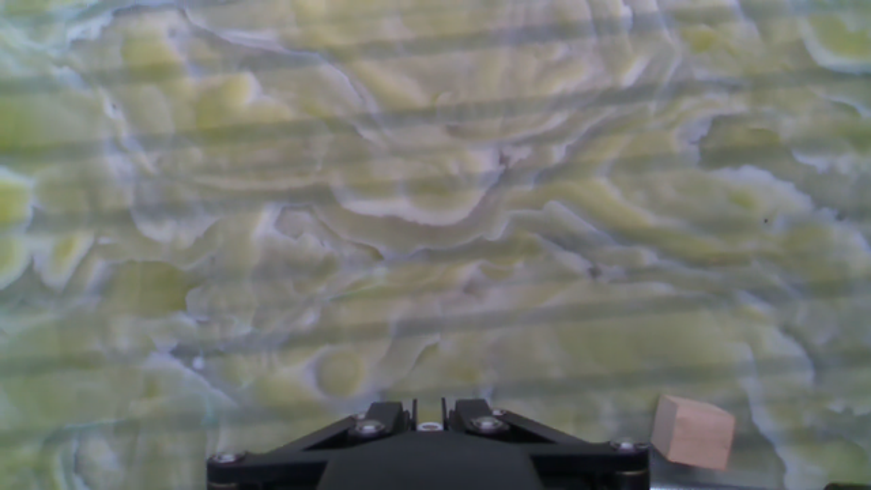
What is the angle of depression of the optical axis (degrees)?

88

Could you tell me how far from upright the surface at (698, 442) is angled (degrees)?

88

